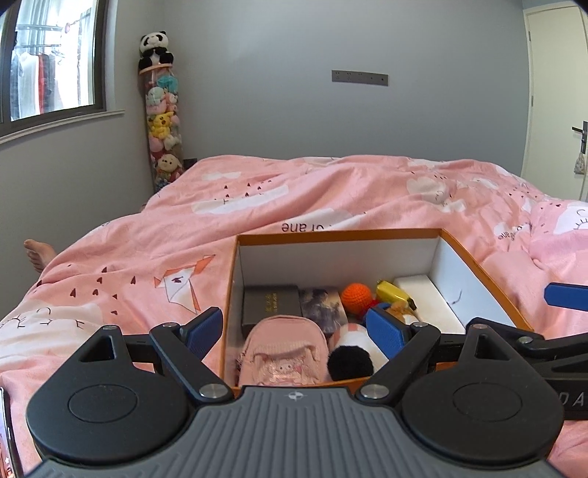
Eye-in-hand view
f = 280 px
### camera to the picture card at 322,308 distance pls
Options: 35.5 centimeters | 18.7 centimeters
35.5 centimeters

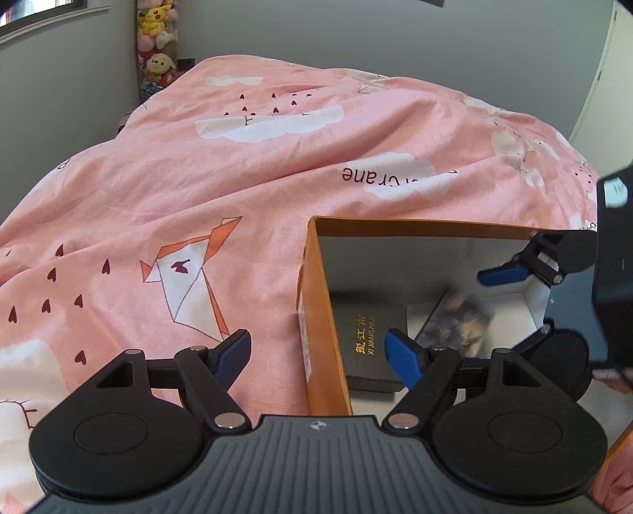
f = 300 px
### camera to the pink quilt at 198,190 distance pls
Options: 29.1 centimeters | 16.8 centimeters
29.1 centimeters

